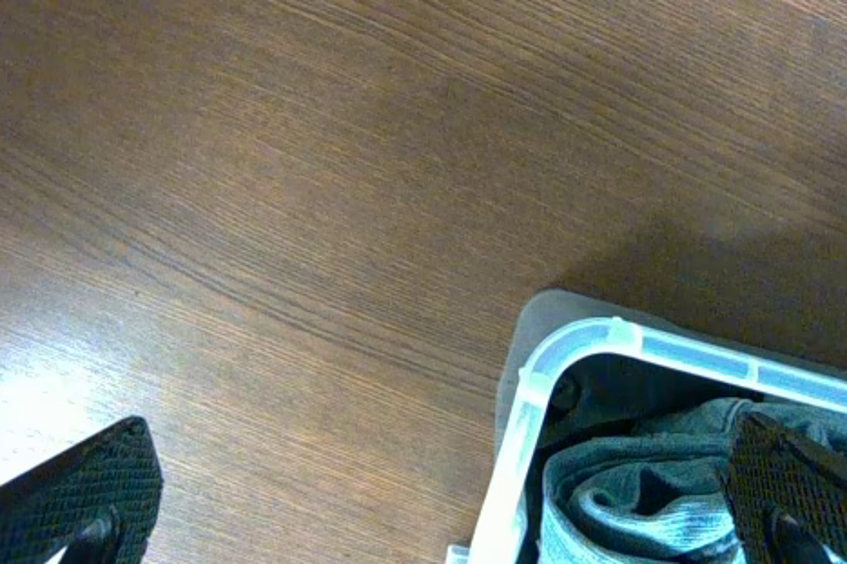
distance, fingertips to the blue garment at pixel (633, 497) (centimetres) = 14.8
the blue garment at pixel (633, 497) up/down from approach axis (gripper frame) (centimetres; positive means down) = 10.6
